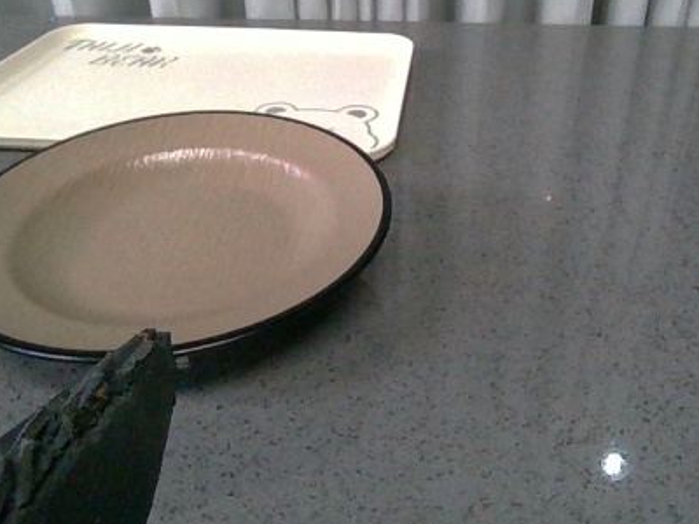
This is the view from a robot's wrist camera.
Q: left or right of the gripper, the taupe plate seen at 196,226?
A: Left.
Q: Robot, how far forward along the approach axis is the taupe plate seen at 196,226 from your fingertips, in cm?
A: 25.3 cm.
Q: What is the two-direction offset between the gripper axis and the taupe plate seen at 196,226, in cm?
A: Left by 11.5 cm, down by 14.1 cm.
